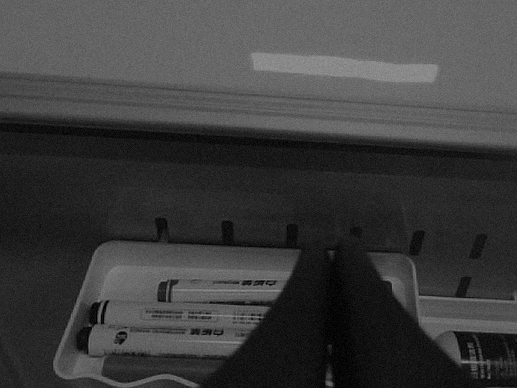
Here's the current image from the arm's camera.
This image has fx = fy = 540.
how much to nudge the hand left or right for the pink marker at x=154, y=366 Approximately 0.097 metres left.
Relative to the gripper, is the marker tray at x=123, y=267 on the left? yes
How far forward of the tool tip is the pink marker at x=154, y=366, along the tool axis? 0.135 metres forward.
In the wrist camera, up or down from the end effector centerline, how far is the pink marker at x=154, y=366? Nudge it 0.151 metres down.
